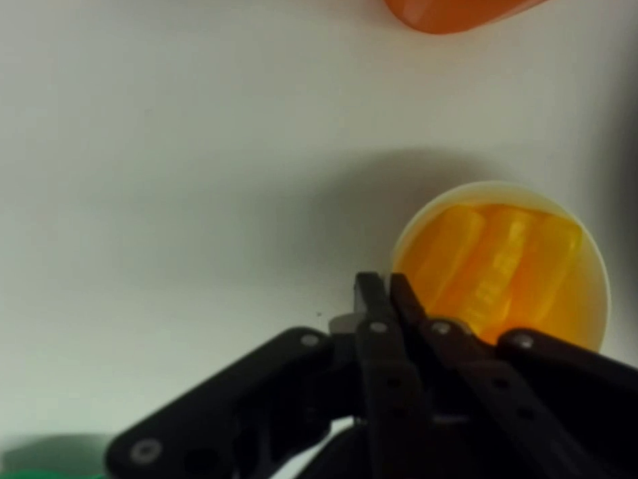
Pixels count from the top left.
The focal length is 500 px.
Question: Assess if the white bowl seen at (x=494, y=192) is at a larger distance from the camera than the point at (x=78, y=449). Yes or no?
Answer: No.

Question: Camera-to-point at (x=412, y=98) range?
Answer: The depth is 19.5 cm.

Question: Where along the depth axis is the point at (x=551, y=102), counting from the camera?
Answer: I'd say 19.7 cm.

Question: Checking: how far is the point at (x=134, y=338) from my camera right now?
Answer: Somewhere near 20.4 cm.

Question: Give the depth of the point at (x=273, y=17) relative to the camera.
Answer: Estimated at 19.1 cm.

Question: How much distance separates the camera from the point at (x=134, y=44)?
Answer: Around 19.1 cm.

